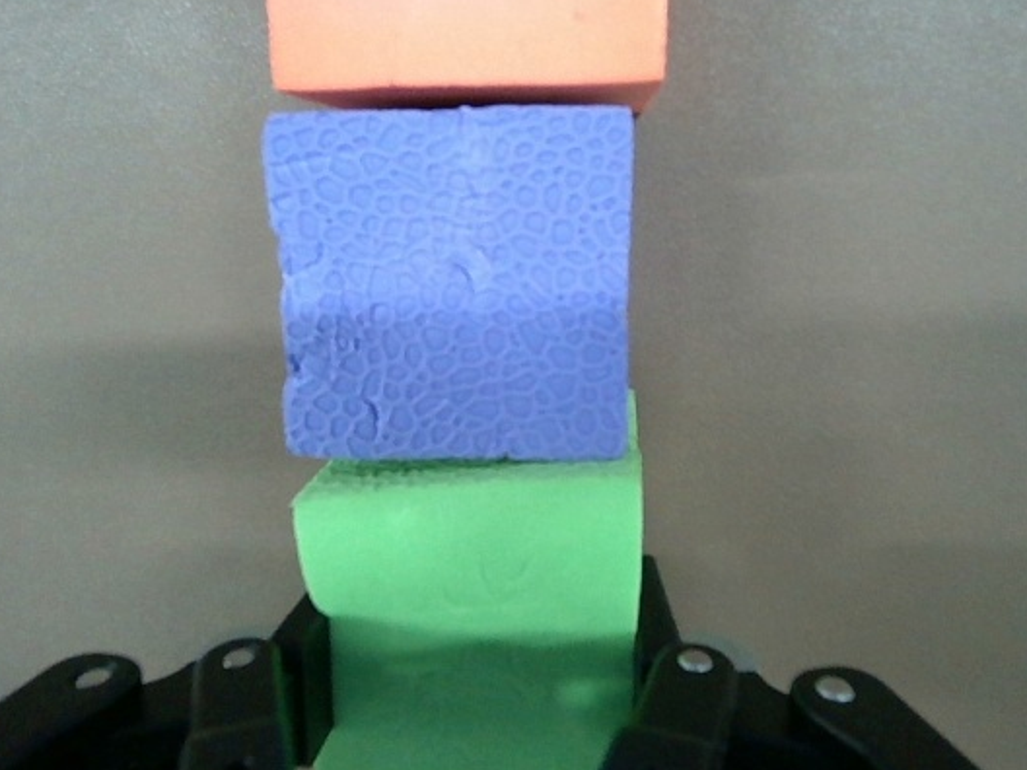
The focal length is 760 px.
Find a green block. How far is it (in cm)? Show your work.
Position in the image: (477, 584)
Opposite edges: (332, 620), (636, 591)
Size in the image = sqrt((636 - 332)^2 + (620 - 591)^2) = 305 px
Physical size: about 5.2 cm
Depth = focal length * physical size / size in the image = 760 * 5.2 / 305 = 13.0 cm
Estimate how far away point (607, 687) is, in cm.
13.0
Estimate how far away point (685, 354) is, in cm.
17.9
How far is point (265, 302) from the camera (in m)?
0.184
